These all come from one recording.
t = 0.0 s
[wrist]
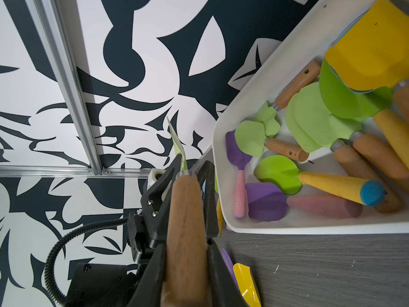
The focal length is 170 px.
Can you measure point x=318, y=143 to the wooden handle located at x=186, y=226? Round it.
0.25 m.

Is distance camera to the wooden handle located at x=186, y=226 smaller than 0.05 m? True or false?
False.

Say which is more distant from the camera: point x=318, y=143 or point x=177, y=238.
Point x=318, y=143.

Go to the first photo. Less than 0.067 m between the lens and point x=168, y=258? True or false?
False.

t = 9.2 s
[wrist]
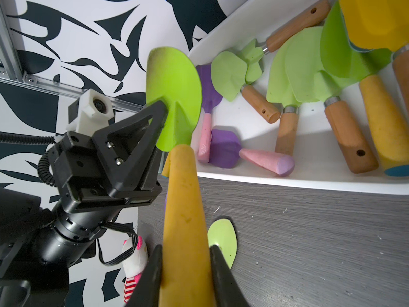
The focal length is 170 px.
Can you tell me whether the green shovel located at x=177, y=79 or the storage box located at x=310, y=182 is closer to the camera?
The green shovel.

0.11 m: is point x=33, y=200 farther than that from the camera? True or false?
True.

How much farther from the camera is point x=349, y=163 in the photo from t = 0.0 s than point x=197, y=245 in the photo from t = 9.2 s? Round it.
0.15 m.

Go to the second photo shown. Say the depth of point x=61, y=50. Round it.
0.42 m.

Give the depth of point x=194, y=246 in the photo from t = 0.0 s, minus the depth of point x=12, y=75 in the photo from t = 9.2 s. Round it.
-0.36 m.

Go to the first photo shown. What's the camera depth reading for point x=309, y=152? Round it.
0.28 m.

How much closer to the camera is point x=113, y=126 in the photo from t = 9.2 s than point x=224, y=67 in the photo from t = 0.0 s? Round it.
0.23 m.

